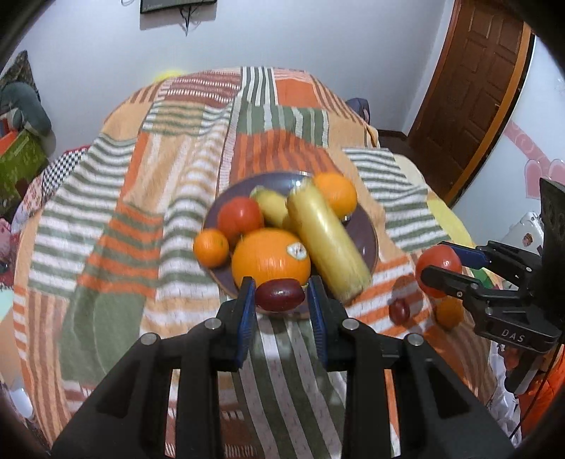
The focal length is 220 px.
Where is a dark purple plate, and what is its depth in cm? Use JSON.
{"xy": [360, 228], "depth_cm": 24.7}
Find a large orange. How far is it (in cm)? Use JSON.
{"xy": [269, 254], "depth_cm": 16.2}
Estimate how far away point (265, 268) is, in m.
0.158
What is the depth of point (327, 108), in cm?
48.7
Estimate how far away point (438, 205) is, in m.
0.353
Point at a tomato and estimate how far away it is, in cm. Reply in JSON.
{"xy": [440, 255], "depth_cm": 14.7}
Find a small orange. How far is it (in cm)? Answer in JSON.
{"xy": [210, 247], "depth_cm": 18.0}
